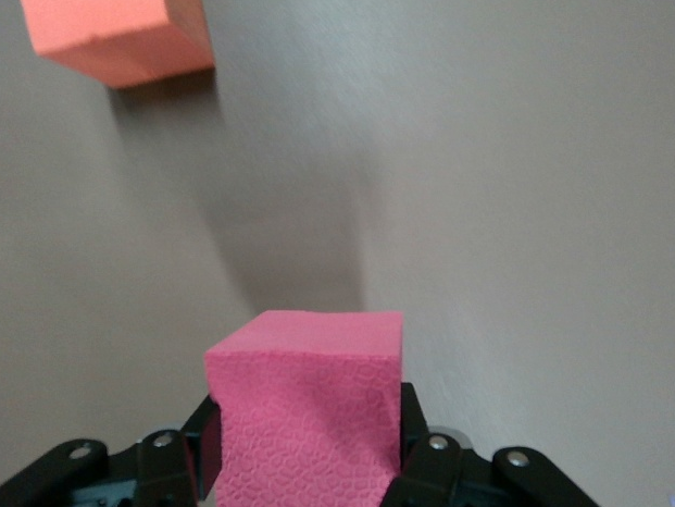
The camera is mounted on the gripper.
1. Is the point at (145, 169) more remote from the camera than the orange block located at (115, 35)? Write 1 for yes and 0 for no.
1
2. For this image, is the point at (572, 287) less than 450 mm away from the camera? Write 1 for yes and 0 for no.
1
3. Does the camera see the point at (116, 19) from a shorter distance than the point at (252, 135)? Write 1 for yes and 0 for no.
1
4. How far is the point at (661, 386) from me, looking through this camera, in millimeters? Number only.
243
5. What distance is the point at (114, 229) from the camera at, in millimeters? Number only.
245
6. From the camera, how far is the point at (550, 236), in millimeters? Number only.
234
